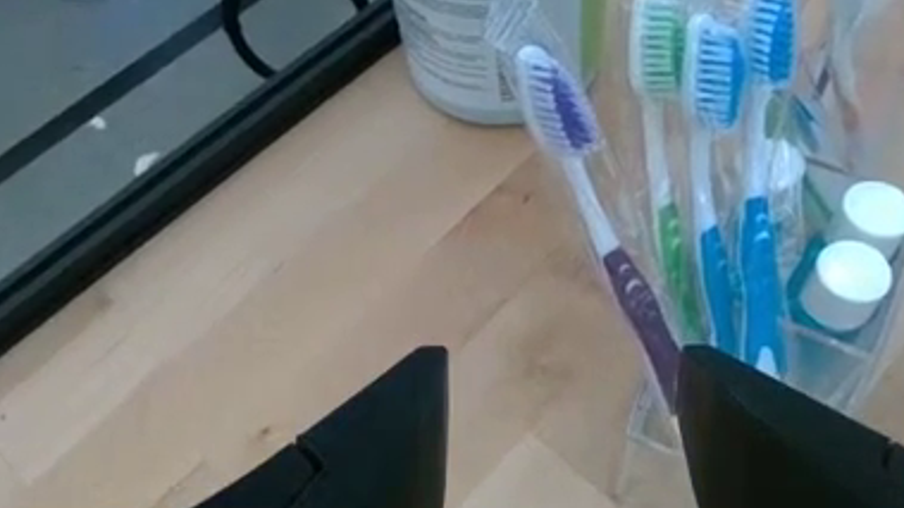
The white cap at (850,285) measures 2.0 centimetres across.
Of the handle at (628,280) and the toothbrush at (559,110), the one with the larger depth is the handle.
